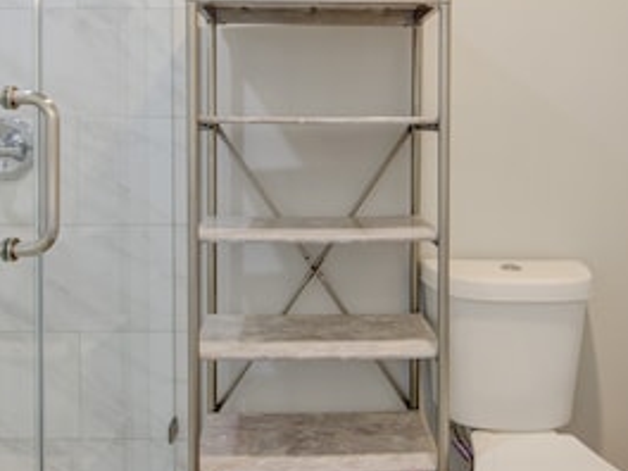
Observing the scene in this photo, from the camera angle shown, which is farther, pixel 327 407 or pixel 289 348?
pixel 327 407

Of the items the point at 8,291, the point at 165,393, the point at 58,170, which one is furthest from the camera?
the point at 165,393

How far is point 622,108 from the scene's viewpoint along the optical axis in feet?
5.59

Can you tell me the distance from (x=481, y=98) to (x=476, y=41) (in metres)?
0.16

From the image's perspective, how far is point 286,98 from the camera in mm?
1684

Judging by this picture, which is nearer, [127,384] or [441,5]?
[441,5]

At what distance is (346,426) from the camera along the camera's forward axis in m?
1.67

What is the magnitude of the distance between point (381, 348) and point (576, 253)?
700 millimetres

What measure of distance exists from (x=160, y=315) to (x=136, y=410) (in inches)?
9.6

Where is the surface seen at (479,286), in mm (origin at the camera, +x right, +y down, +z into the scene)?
(400, 109, 1555)

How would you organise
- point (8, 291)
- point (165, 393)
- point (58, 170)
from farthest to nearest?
1. point (165, 393)
2. point (8, 291)
3. point (58, 170)

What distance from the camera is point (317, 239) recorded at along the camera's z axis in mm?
1394

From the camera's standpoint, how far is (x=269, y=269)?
1.77 metres

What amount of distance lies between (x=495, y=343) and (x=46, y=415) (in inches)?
42.2

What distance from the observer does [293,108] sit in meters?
1.69

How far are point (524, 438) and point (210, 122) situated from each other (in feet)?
3.36

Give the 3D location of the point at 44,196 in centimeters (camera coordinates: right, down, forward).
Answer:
(-54, -9, 128)

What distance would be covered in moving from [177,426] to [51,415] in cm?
37

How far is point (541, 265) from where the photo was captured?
1679mm

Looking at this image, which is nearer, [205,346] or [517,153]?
[205,346]

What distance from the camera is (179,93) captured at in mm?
1672

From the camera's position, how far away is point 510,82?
1.69 meters

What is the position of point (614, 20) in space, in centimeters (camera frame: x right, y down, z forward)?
(83, -60, 166)
